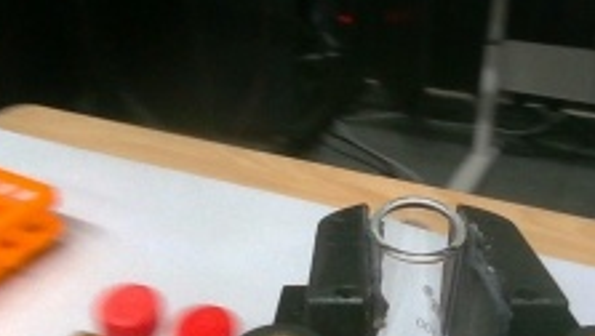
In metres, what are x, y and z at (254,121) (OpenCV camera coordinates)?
(-0.119, -0.132, 1.732)

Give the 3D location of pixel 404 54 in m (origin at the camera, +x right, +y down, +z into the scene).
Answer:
(0.342, -0.356, 1.855)

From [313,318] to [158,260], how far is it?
14.83 inches

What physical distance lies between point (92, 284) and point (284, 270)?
0.135 metres

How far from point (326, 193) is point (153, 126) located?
1.345 meters

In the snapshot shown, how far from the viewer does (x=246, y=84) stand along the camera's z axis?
5.543ft

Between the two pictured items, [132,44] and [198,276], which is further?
[132,44]

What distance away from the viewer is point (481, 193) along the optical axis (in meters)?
1.606

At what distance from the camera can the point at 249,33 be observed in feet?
5.308

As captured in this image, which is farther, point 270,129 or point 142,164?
point 270,129

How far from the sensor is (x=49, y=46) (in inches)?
65.49

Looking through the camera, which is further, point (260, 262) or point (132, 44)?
point (132, 44)

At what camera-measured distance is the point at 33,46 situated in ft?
5.306

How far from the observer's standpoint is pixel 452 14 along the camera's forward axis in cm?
205.6

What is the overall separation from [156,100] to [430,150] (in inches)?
34.13

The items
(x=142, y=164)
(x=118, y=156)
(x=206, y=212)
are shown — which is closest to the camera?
(x=206, y=212)

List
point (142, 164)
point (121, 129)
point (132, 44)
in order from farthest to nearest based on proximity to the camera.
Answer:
1. point (132, 44)
2. point (121, 129)
3. point (142, 164)

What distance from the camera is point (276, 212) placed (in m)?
0.482

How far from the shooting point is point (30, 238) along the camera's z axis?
43.4 cm

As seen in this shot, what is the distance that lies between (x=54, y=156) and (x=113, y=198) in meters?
0.117

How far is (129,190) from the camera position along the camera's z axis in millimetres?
528

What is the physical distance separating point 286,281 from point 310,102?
1595 mm

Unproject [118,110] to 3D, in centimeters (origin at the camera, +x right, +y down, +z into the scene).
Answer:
(-51.7, -16.2, 177.4)
